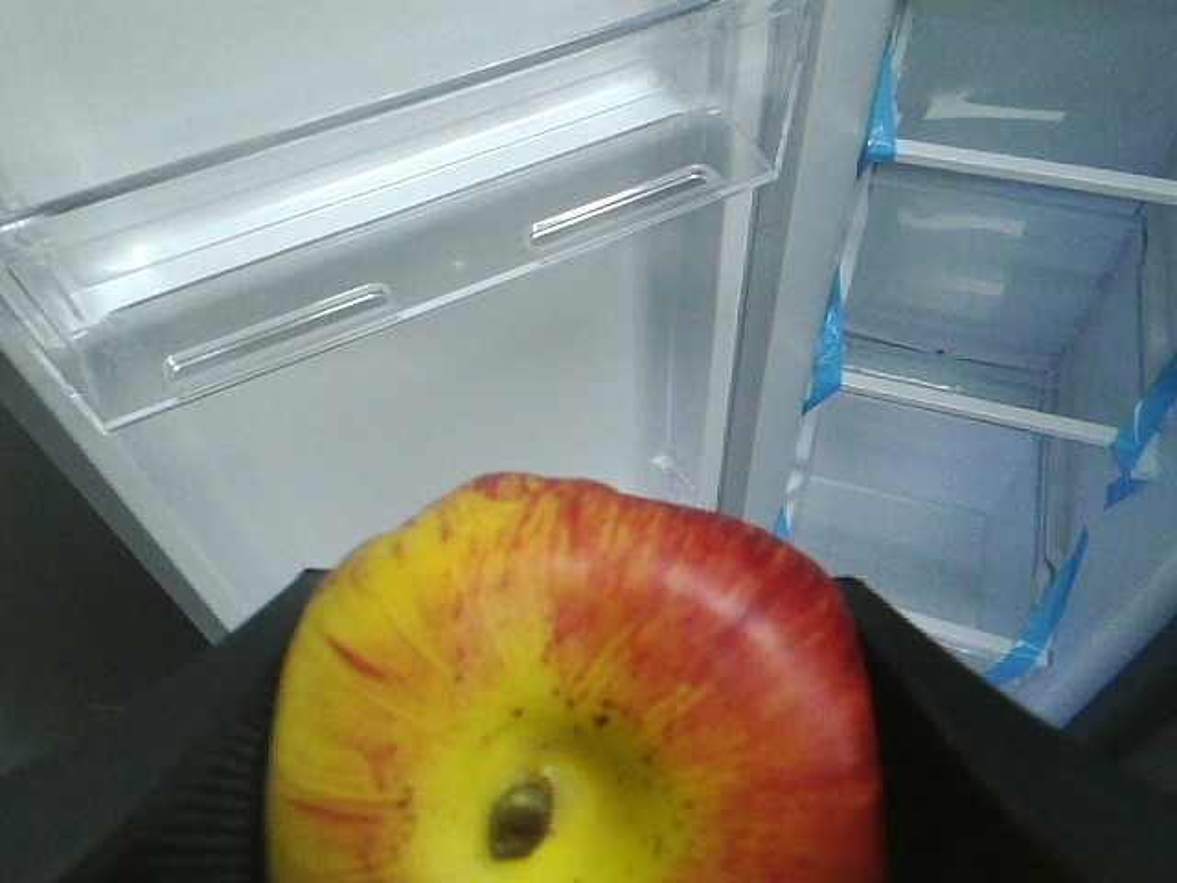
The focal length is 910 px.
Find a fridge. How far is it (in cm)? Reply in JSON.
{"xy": [806, 267], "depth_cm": 66.7}
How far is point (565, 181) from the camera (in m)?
0.37
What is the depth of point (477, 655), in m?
0.09
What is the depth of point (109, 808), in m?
0.07
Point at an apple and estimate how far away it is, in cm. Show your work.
Pixel: (565, 679)
Edges: (282, 678), (865, 678)
Size in the image = 865 − 282 = 583 px
Real size ≈ 5.8 cm
Depth = focal length × real size ÷ size in the image = 910 × 5.8 ÷ 583 = 9.1 cm
